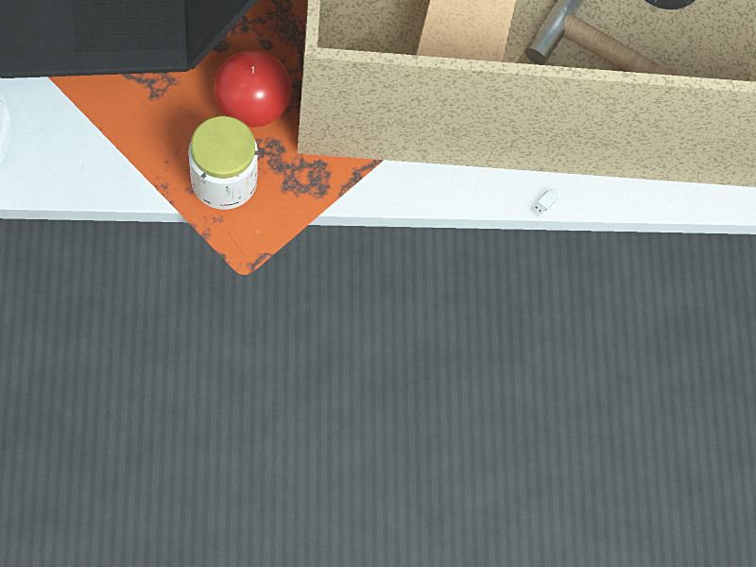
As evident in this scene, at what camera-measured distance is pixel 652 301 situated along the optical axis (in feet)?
7.42

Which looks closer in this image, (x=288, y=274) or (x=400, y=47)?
(x=400, y=47)

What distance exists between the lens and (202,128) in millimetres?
1491

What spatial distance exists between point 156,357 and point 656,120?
953mm

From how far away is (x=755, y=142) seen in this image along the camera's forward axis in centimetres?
151.9

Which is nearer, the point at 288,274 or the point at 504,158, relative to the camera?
the point at 504,158

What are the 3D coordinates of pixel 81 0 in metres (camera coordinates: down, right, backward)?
(-0.310, -0.325, -1.619)

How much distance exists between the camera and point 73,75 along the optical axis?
1598mm

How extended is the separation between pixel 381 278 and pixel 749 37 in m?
0.74

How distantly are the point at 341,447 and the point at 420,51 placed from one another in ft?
2.54

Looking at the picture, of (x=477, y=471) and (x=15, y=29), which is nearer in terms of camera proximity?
(x=15, y=29)

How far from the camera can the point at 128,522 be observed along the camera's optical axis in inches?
82.04

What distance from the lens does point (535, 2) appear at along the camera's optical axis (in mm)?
1677

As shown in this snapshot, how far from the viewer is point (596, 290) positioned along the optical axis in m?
2.26

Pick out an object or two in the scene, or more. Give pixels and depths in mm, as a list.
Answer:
- USB stick (544, 202): 1590 mm

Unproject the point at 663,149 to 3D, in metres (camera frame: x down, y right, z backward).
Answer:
(-0.140, 0.299, -1.545)

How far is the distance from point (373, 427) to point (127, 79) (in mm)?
750

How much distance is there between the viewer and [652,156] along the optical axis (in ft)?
5.12
